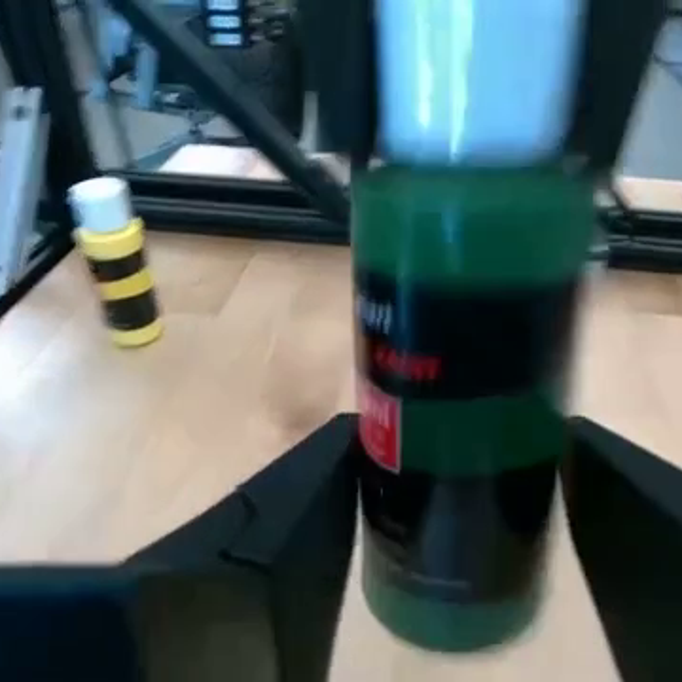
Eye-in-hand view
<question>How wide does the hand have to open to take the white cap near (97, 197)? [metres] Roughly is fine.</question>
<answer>0.03</answer>
